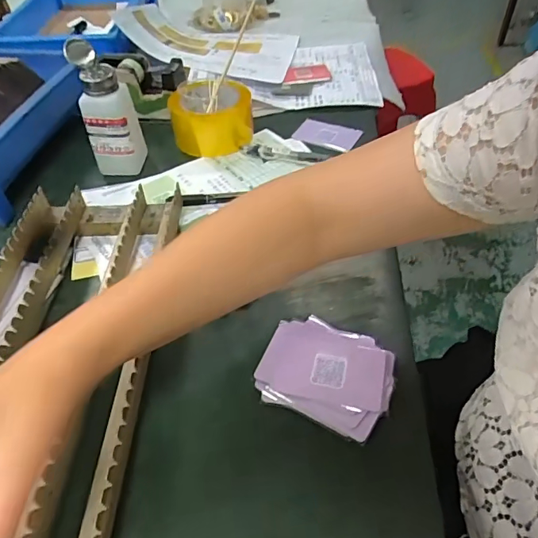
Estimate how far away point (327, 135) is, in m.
0.651
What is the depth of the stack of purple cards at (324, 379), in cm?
38.4
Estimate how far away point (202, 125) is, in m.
0.593
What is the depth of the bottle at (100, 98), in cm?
56.5
